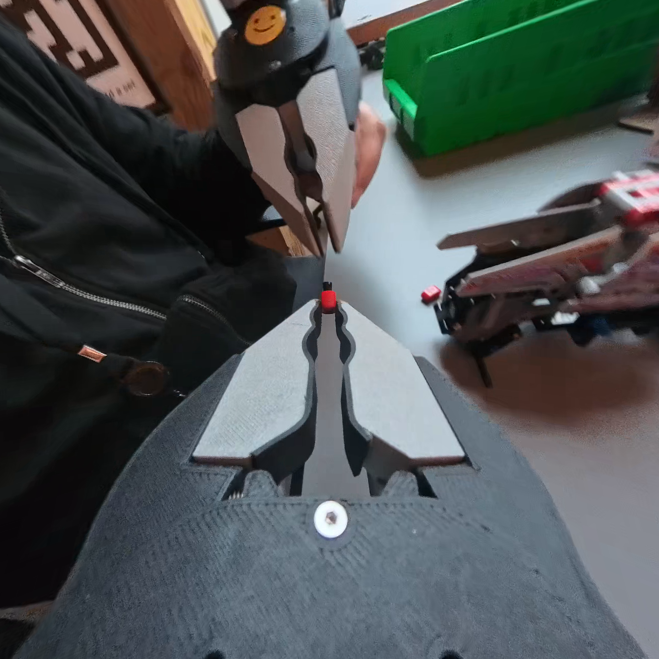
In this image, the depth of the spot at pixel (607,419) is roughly 155 millimeters.
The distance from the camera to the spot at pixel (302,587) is 42 millimeters.
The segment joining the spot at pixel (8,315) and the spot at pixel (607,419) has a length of 377 millimeters.
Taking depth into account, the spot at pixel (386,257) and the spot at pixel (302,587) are 269 millimeters apart.
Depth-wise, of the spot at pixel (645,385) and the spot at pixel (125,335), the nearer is the spot at pixel (645,385).
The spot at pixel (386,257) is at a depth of 279 millimeters.
